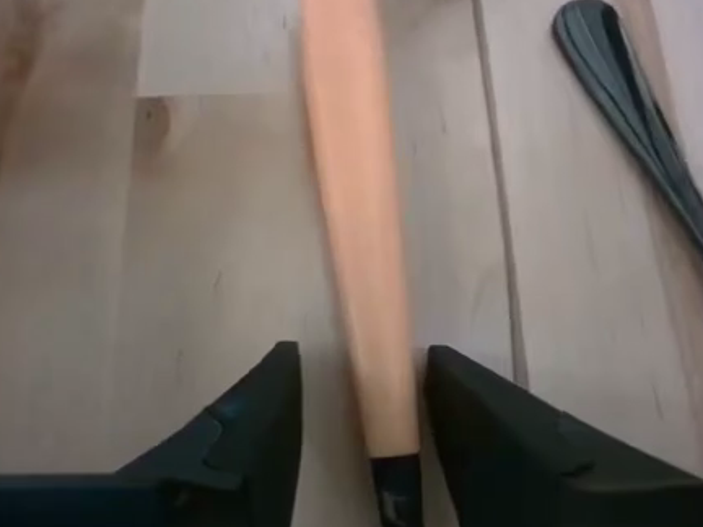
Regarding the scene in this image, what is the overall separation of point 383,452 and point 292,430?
0.78 inches

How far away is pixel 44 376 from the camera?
10.6 cm

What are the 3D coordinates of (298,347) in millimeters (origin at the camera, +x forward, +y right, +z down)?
(103, -11, 17)

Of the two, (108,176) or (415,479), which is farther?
(108,176)

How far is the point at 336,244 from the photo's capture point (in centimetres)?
10.4

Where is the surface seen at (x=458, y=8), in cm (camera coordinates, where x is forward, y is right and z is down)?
(13.5, 2.7, -6.4)

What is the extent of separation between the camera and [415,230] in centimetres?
11.9

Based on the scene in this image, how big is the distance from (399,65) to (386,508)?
99 millimetres

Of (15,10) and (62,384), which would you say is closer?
(62,384)

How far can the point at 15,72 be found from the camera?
0.125 m

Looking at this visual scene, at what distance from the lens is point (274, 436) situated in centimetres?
6.9

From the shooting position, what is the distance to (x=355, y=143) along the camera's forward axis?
0.349 ft

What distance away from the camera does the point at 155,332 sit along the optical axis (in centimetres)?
11.0

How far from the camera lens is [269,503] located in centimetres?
6.8

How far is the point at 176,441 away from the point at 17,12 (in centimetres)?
12.6

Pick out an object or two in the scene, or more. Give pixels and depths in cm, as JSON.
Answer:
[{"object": "black utensil", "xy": [674, 171], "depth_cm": 12.4}, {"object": "orange-handled fork", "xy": [353, 222], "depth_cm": 10.3}]

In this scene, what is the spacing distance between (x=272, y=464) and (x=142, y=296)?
59 mm
